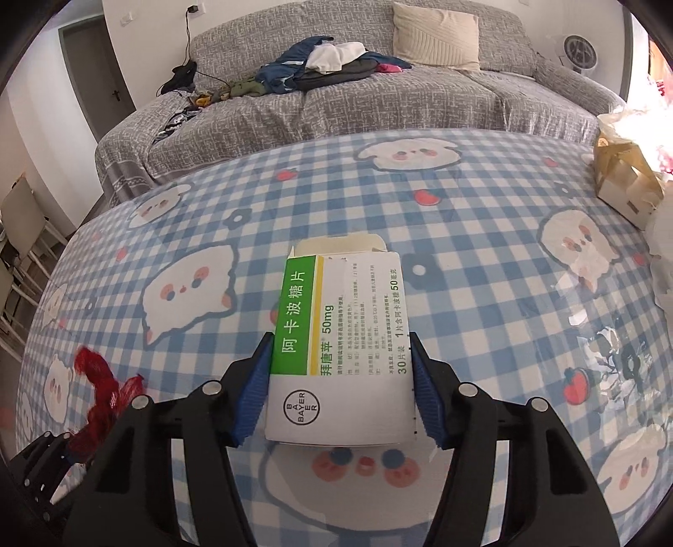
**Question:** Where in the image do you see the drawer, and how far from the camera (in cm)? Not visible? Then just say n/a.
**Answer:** n/a

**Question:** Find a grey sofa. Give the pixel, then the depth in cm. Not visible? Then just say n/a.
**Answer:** column 379, row 96, 64 centimeters

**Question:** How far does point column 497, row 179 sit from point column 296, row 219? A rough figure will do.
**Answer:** ~20 centimeters

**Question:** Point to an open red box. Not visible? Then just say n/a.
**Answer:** n/a

